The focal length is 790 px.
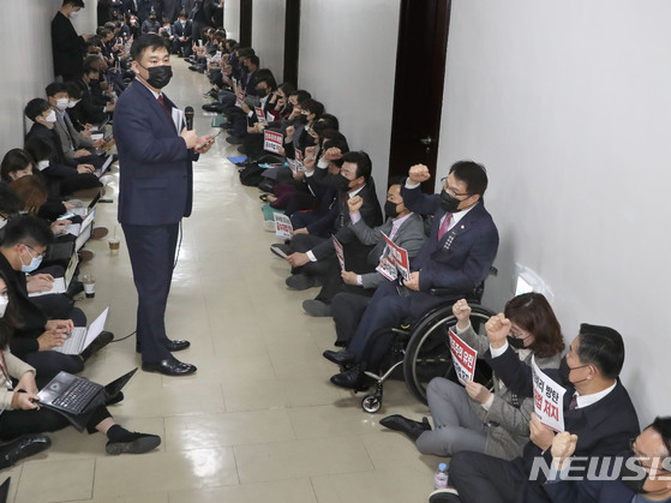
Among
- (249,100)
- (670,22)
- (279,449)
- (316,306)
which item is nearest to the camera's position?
(670,22)

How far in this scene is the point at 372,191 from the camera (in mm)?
5320

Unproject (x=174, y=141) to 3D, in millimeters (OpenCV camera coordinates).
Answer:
(-814, -559, 3965)

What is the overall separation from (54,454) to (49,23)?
702 cm

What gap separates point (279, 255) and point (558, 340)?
10.4ft

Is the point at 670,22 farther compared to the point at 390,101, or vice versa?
the point at 390,101

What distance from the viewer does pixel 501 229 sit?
439 centimetres

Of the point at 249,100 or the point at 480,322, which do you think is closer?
the point at 480,322

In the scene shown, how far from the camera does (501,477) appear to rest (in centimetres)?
317

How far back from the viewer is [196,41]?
2004 centimetres

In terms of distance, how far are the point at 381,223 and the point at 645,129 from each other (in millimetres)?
2482

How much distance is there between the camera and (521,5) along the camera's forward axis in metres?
4.13

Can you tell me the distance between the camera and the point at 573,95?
3.63 m

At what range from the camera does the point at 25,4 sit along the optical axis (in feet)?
24.5

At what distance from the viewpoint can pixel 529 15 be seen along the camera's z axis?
4048mm

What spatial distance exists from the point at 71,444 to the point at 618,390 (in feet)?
8.06

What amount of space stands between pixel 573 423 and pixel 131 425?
83.7 inches

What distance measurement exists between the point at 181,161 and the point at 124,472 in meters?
1.60

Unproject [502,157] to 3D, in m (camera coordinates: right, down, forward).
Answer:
(0.92, -0.51, 4.33)

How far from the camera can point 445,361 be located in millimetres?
4144

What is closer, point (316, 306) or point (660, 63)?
point (660, 63)

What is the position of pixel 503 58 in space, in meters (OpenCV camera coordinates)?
(0.92, -1.06, 4.34)

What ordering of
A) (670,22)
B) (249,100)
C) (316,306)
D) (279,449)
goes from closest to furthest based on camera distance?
1. (670,22)
2. (279,449)
3. (316,306)
4. (249,100)
